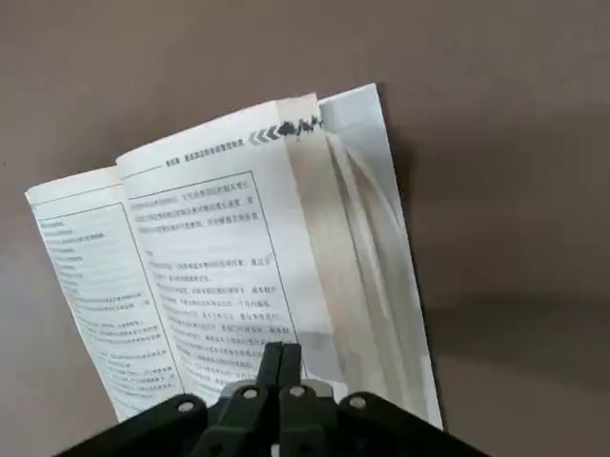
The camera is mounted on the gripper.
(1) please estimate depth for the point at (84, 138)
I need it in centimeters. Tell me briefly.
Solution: 28.1 cm or so.
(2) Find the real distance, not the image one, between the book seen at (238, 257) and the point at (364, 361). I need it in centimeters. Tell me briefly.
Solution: About 7.4 cm.
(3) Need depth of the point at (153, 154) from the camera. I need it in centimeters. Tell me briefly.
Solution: Close to 18.2 cm.
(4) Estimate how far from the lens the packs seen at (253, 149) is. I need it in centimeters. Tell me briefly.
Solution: No packs in view, so I can't say.
